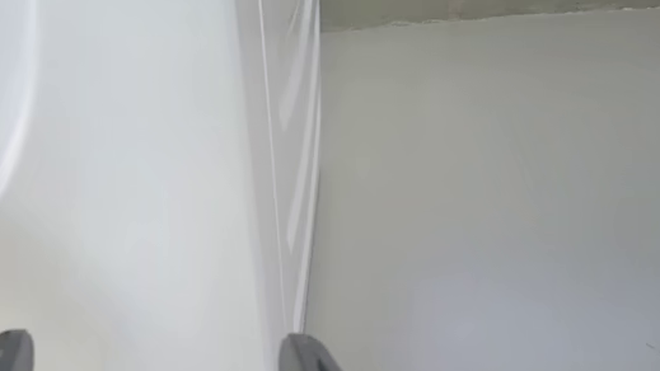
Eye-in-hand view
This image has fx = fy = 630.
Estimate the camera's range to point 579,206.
66.6 cm
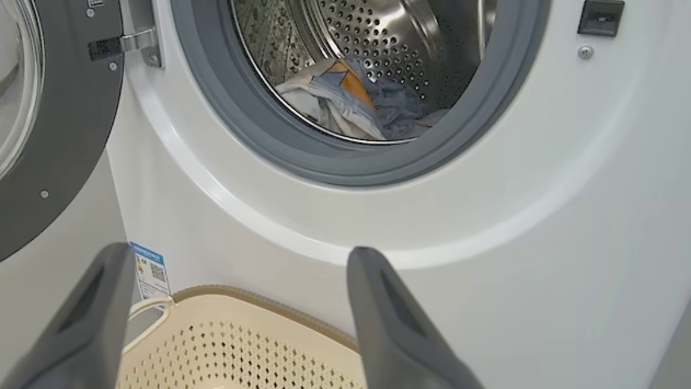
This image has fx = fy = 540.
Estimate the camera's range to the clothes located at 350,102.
58.0 cm
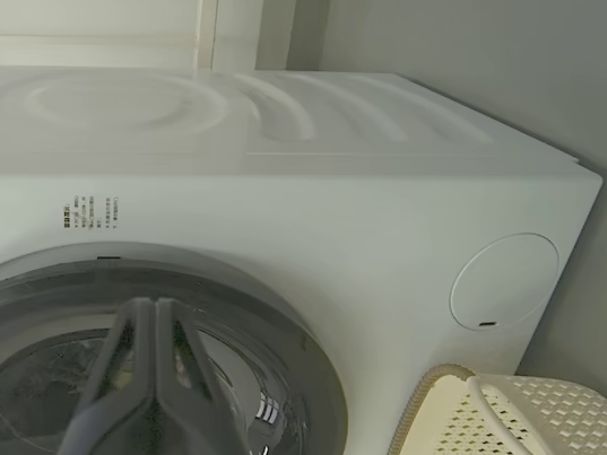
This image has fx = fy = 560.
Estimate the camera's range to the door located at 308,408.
51.5 cm
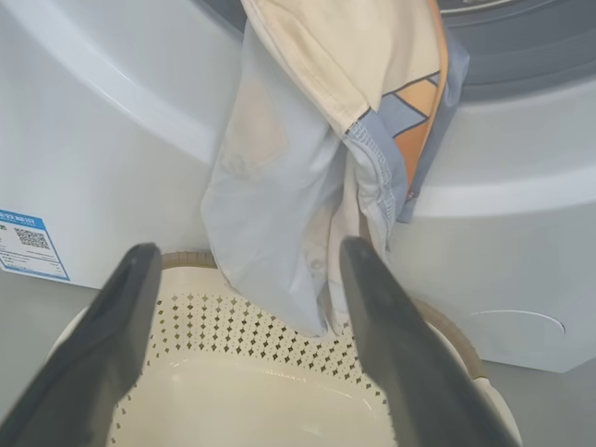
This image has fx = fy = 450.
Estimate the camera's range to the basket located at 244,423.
40.1 cm
